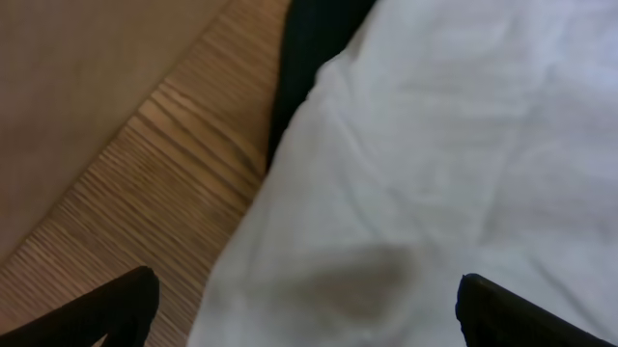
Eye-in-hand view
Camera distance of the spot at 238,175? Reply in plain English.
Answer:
The camera is separated from the spot at 238,175 by 192 mm.
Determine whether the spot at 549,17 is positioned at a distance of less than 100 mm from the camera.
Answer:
No
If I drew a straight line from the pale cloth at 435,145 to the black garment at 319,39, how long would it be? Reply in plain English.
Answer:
Between the pale cloth at 435,145 and the black garment at 319,39, the distance is 98 mm.
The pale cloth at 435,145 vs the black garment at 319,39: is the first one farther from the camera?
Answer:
No
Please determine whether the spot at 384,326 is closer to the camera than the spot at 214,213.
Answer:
Yes
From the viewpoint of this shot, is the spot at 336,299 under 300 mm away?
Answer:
Yes
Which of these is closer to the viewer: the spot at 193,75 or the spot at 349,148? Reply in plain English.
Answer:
Weighing the spot at 193,75 against the spot at 349,148 for camera distance, the nearer is the spot at 349,148.
